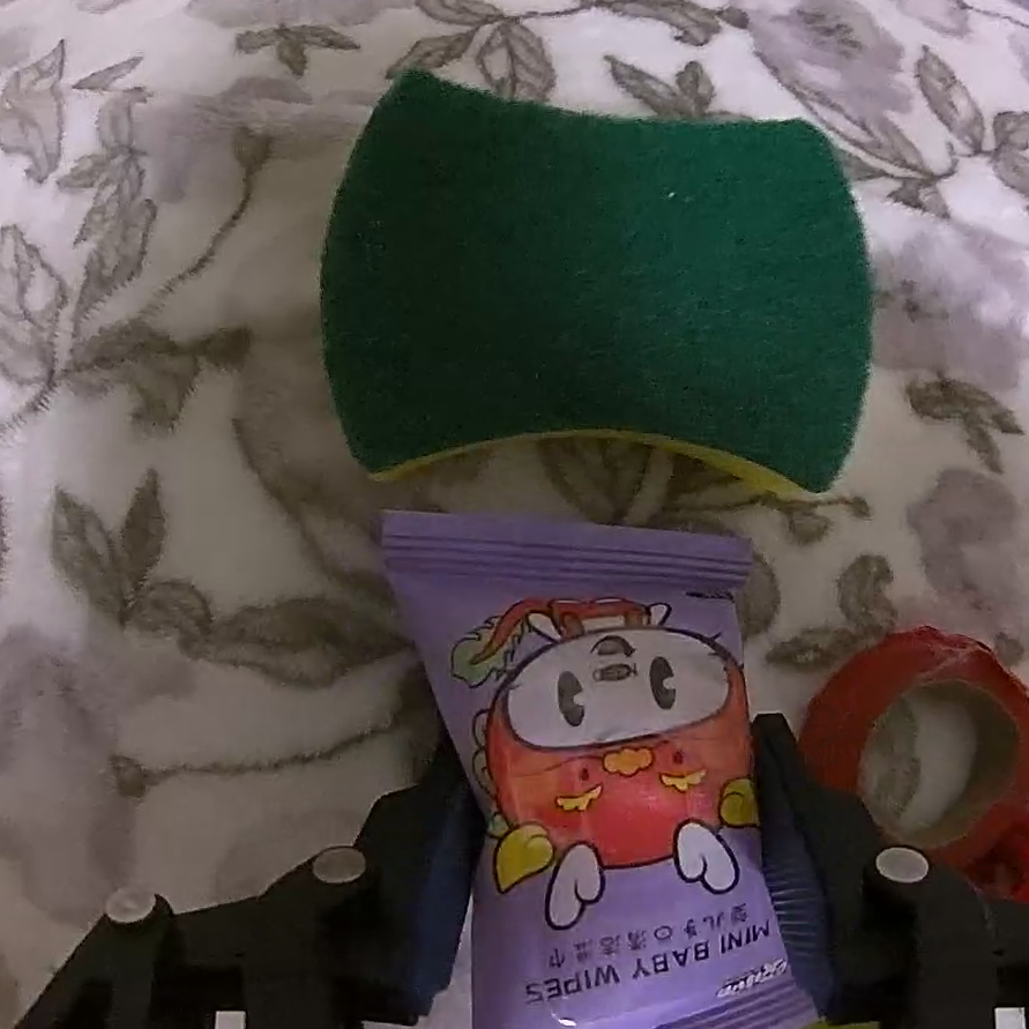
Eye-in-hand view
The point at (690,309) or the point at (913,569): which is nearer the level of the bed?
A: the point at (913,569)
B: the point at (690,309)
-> A: the point at (913,569)
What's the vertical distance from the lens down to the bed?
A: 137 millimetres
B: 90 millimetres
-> A: 137 millimetres
